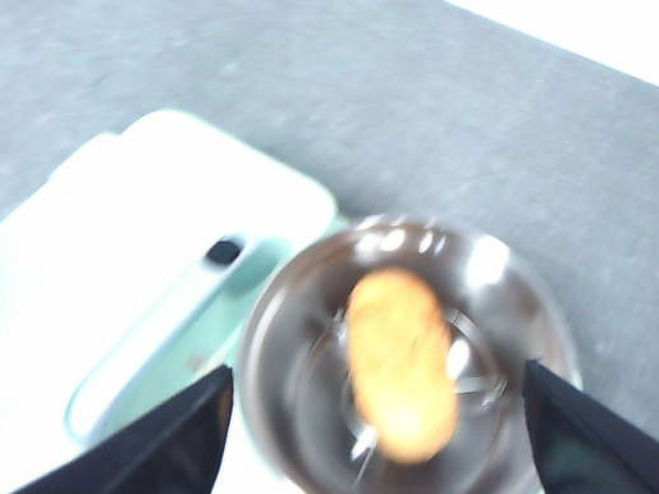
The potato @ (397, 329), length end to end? 9.3 centimeters
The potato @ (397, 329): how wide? 4.5 centimeters
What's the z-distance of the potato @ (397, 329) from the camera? 27.6 centimeters
